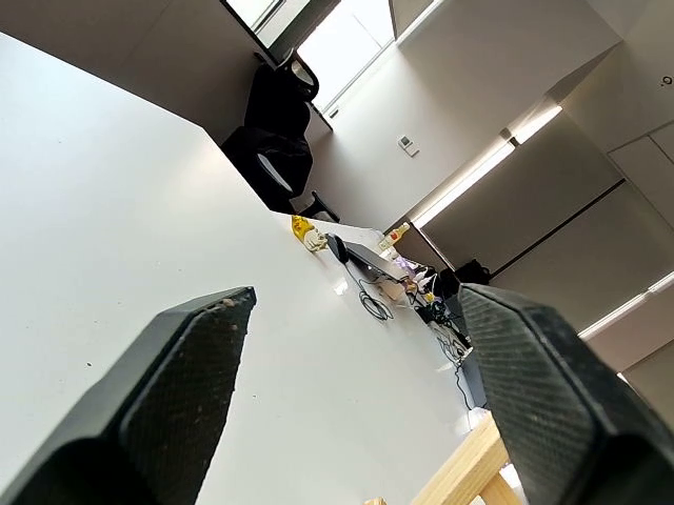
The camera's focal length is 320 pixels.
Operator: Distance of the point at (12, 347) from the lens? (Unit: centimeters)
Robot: 18.0 cm
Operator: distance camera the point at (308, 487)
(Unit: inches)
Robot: 11.1 in
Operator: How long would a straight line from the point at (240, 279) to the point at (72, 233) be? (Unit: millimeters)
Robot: 183 mm
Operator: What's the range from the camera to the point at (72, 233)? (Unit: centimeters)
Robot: 26.5 cm
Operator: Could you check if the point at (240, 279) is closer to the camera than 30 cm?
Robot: no
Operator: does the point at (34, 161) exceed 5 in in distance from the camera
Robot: yes
